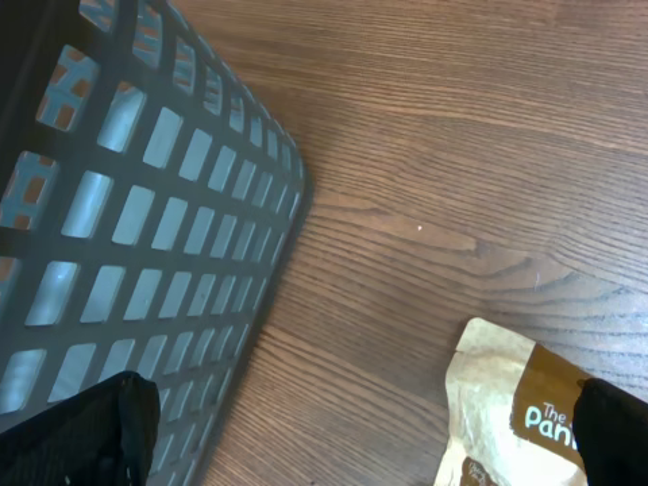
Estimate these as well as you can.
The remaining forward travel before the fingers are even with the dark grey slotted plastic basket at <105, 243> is 8.9 cm.
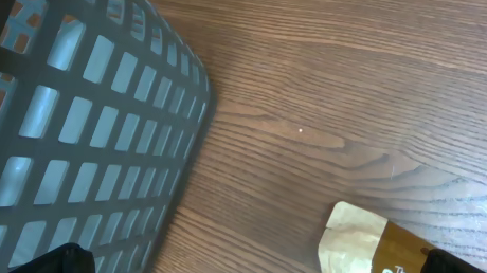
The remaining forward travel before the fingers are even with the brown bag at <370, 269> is 12.0 cm.
